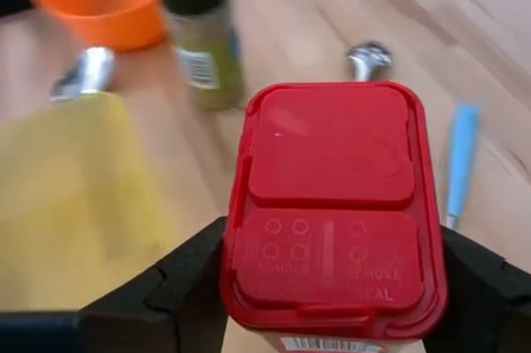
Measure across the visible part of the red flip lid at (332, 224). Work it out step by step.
Physical size ~ 4.6 cm
Edges: (228, 224), (439, 224)
Size in pixels = 439 - 228 = 211 px
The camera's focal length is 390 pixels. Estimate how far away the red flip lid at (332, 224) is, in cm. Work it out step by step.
Depth = focal length * physical size / size in pixels = 390 * 4.6 / 211 = 8.5 cm
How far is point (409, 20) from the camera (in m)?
0.341
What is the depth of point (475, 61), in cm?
31.2
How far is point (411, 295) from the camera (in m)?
0.073
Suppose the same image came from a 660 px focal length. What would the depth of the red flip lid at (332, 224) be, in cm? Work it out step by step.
Depth = focal length * physical size / size in pixels = 660 * 4.6 / 211 = 14.4 cm
